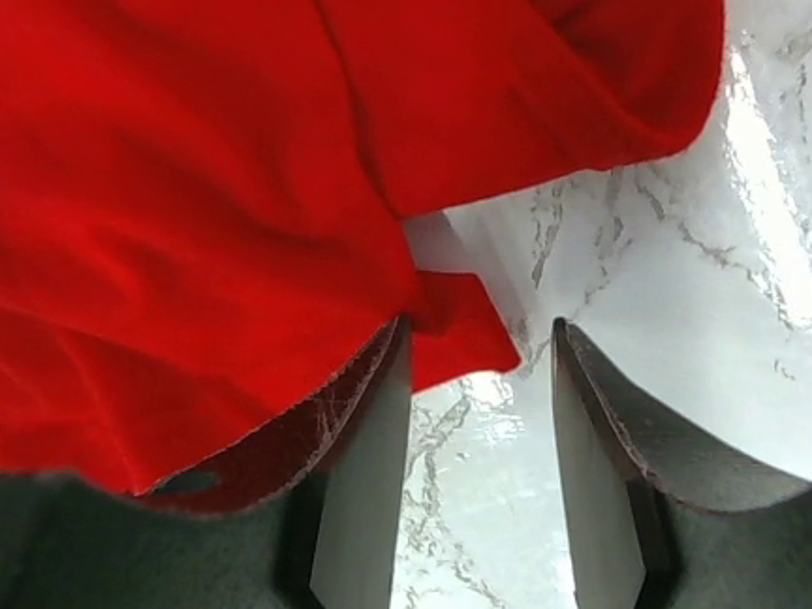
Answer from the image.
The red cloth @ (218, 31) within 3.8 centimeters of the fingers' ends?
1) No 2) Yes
1
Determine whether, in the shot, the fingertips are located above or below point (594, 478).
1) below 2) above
2
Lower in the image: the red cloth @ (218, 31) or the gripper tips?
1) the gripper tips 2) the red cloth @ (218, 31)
1
